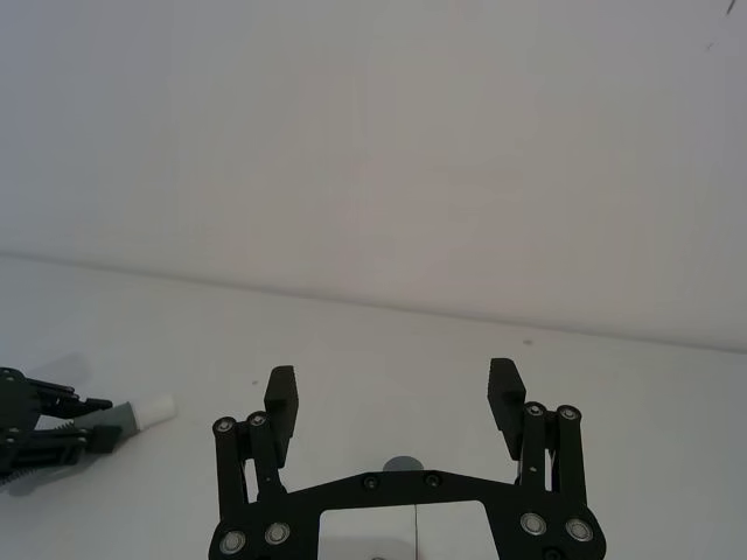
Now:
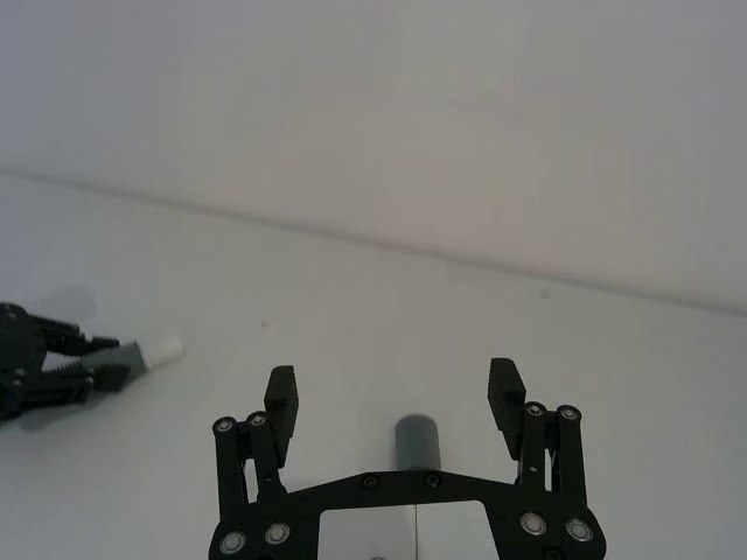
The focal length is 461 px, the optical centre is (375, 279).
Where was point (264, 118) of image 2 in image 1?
[253, 194]
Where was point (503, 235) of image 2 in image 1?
[482, 288]
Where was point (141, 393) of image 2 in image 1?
[133, 453]
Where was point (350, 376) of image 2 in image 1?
[339, 425]
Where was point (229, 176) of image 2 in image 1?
[221, 250]
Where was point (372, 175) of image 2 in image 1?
[355, 241]
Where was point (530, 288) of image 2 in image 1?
[510, 335]
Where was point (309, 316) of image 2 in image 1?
[299, 372]
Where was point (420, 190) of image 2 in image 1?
[401, 252]
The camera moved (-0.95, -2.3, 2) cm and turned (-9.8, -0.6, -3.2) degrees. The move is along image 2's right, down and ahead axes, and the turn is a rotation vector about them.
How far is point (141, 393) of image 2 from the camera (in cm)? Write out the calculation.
Match in image 1: (133, 453)
Lens distortion: small
Corrected for the turn = (133, 453) rotated by (9.8, 0.6, 3.2) degrees = (143, 354)
Disparity in y = 354 − 393 = -39 px
Pixels from centre = 354 − 279 = 75 px
Depth = (focal length × move down − pixels from centre × move ahead) / disparity = (461 × (-2.3) − 75 × 2) / (-39) = (-1060.3 − 150) / (-39) = -1210.3 / (-39) = 31.0 cm
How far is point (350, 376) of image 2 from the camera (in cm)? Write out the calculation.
Match in image 1: (339, 425)
Lens distortion: small
Corrected for the turn = (339, 425) rotated by (9.8, 0.6, 3.2) degrees = (339, 340)
Disparity in y = 340 − 376 = -36 px
Pixels from centre = 340 − 279 = 61 px
Depth = (focal length × move down − pixels from centre × move ahead) / disparity = (461 × (-2.3) − 61 × 2) / (-36) = (-1060.3 − 122) / (-36) = -1182.3 / (-36) = 32.8 cm
